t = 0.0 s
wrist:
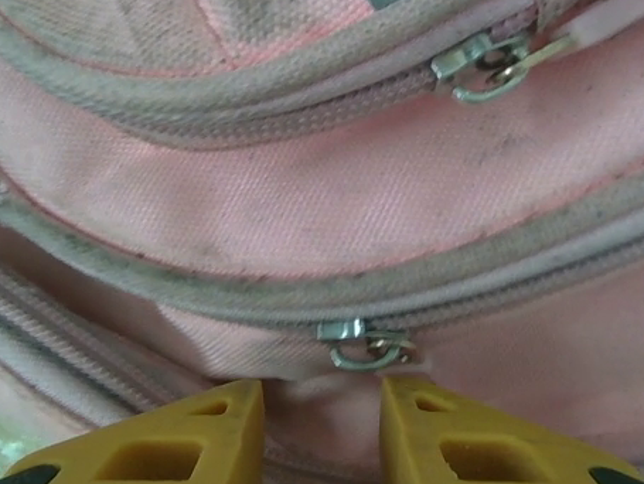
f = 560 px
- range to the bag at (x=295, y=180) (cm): 9.1
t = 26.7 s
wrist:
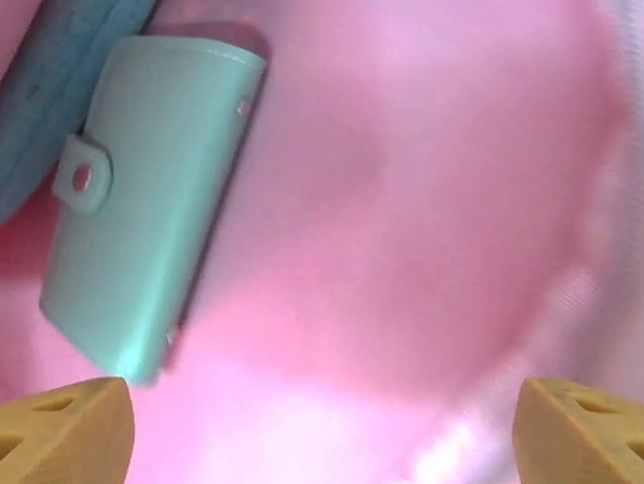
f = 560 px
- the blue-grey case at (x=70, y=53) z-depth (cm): 17.2
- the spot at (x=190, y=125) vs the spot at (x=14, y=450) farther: spot at (x=190, y=125)
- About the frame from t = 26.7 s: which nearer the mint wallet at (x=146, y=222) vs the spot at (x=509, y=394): spot at (x=509, y=394)
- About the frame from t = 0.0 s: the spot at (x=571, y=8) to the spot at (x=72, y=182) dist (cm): 8.4
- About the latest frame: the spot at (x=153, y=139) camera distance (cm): 16.2
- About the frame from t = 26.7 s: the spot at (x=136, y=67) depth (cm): 16.7
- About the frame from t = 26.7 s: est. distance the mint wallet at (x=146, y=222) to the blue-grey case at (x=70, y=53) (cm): 6.2
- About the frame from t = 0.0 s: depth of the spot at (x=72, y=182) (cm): 9.6
